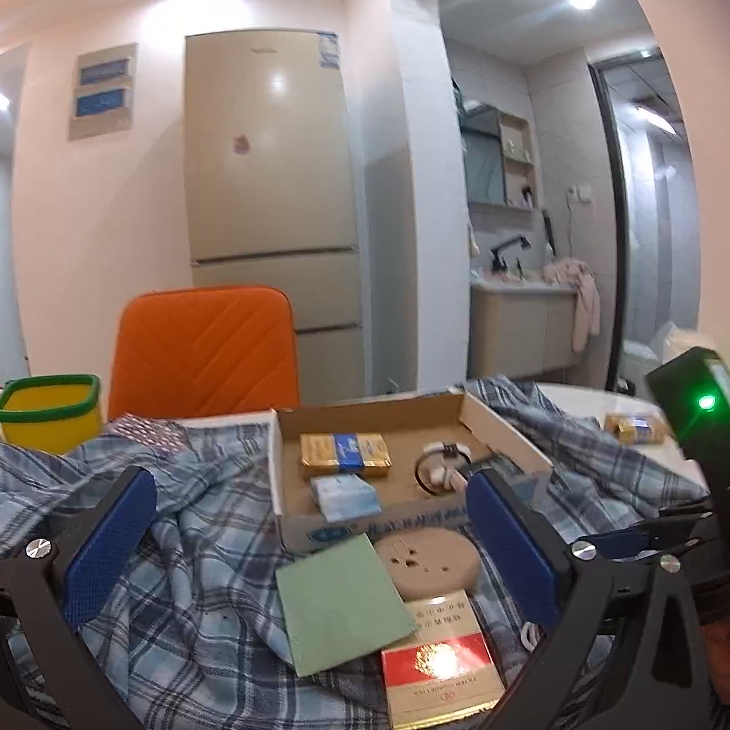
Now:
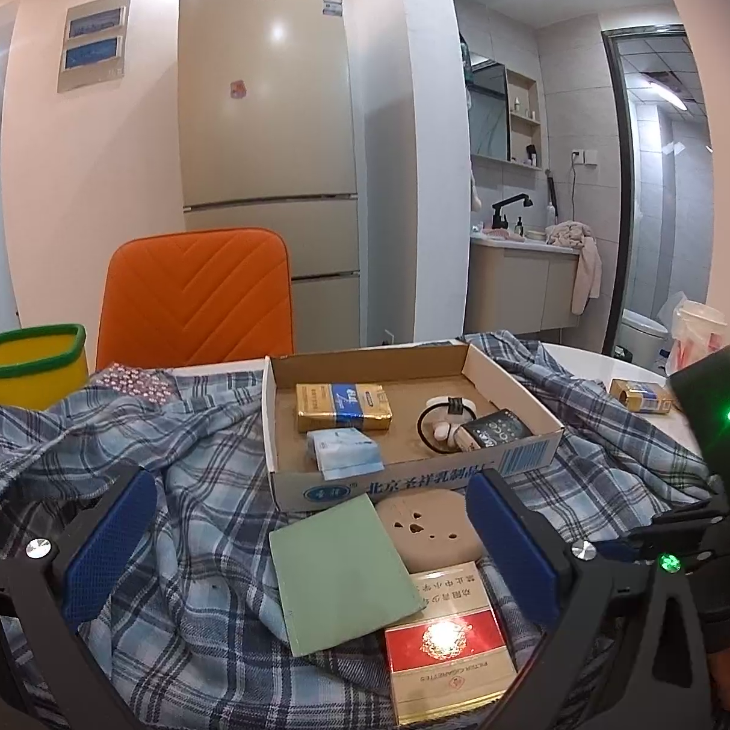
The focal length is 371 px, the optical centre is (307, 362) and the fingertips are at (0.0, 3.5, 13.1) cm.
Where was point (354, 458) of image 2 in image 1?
[354, 501]
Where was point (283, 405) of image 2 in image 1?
[288, 454]
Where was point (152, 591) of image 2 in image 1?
[167, 621]
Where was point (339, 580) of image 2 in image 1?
[340, 609]
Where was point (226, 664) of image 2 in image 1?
[236, 683]
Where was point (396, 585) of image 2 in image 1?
[392, 612]
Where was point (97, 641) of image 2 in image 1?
[115, 664]
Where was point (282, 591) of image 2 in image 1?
[288, 621]
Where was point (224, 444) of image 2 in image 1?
[234, 491]
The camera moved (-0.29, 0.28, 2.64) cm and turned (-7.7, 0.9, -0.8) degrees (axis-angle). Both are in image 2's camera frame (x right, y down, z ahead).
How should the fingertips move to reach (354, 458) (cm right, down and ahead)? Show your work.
Match in image 1: (354, 501)
Lens distortion: too large to triangulate
Depth ≈ 23.3 cm
Right of the camera ≈ 3.0 cm
Down from the camera ≈ 6.2 cm
From the fingertips = (right, down, depth) − fingertips = (3.0, 6.2, 23.3) − (0.0, 3.5, 13.1) = (3.0, 2.7, 10.2) cm
Between the fingers? no
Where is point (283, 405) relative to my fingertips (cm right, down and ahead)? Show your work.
Match in image 1: (288, 454)
Lens distortion: small
Without the rotation = (288, 454) rotated by (7.7, -0.9, 0.8) degrees = (282, 402)
Disparity in y = 402 − 405 = -3 px, too small to triangulate
Depth ≈ 37.6 cm
Right of the camera = (x − centre x) × depth / focal length = (283 − 307) × 37.6 / 371 = -2.4 cm
Down from the camera = (y − centre y) × depth / focal length = (405 − 362) × 37.6 / 371 = 4.4 cm
From the fingertips = (right, down, depth) − fingertips = (-2.4, 4.4, 37.6) − (0.0, 3.5, 13.1) = (-2.4, 0.9, 24.5) cm
Between the fingers? no
